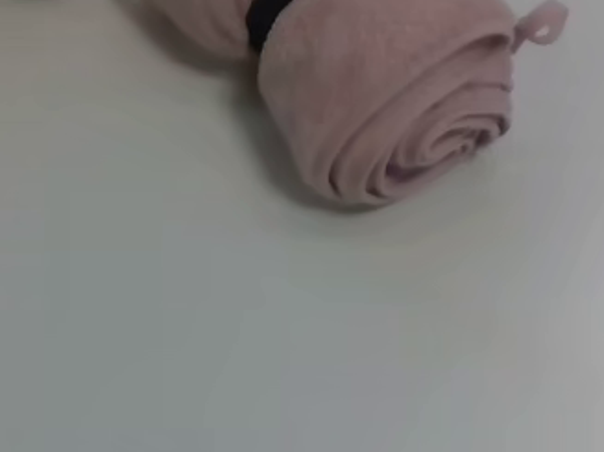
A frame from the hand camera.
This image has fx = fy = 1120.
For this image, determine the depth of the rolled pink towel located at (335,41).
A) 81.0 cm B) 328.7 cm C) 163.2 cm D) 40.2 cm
D

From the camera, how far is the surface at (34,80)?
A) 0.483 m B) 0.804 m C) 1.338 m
A

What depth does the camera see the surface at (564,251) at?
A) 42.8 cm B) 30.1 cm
A

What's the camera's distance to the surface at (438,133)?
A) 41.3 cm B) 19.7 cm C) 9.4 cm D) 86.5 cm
A

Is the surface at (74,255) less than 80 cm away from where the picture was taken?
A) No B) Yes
B

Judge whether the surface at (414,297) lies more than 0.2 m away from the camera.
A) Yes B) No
A

